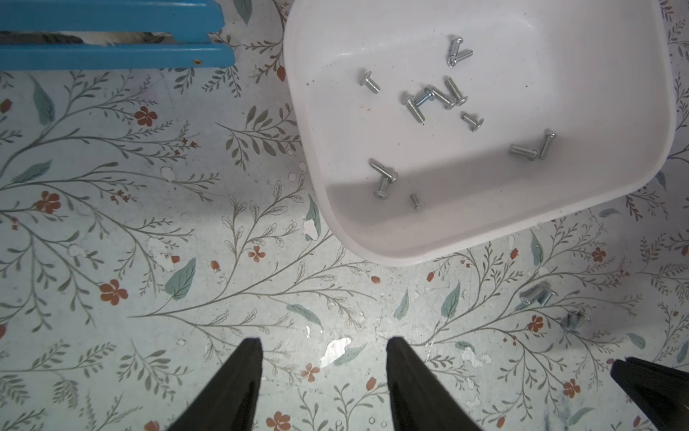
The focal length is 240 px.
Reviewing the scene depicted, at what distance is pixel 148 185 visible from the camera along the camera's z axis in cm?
18.4

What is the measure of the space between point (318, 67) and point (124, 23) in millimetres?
121

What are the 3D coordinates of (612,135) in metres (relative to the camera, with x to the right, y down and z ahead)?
(0.220, -0.057, 0.188)

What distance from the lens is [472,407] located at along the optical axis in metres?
0.062

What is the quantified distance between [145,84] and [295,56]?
0.128 metres

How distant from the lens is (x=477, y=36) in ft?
0.676

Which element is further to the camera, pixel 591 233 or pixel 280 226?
pixel 591 233

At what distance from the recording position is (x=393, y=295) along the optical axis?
0.209m

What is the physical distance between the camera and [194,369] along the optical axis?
19.1cm

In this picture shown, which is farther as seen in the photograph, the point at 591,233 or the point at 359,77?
the point at 591,233

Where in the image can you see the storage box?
(395,248)

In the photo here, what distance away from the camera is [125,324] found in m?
0.184

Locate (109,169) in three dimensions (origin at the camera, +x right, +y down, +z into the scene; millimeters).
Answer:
(-164, -31, 180)

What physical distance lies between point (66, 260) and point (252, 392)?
195 millimetres

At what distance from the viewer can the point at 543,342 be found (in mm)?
229

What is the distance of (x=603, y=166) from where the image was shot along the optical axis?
0.602ft

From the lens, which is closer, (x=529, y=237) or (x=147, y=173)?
(x=147, y=173)

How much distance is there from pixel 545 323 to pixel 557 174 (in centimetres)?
13.1
